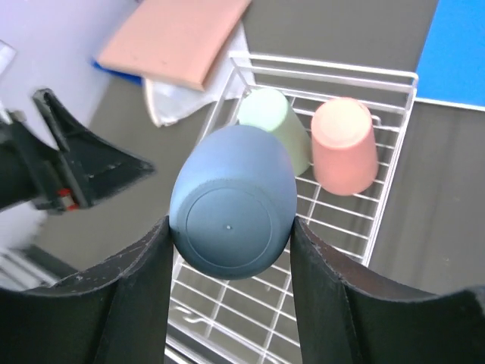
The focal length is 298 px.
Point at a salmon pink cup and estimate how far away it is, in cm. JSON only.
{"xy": [345, 144], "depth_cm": 29.8}
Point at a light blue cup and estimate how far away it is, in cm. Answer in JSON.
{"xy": [231, 201], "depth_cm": 12.4}
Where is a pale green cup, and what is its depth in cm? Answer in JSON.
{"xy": [273, 122], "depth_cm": 33.3}
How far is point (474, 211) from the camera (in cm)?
38.8
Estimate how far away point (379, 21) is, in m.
0.517
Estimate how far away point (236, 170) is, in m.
0.124
